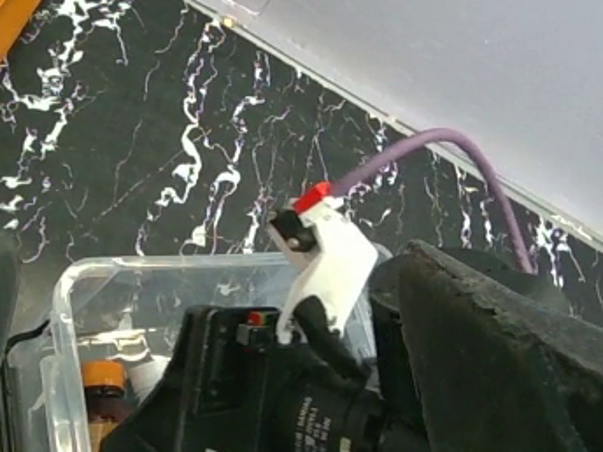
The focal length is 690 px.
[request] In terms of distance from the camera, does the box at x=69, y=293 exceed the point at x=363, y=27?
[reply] No.
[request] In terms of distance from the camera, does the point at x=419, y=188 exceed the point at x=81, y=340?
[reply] Yes.
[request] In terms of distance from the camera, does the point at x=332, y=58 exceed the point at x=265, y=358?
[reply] Yes.
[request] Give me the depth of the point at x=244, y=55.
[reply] It's about 702 millimetres away.
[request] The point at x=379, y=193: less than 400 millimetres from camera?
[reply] No.
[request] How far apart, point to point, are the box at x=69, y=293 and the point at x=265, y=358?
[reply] ~115 millimetres
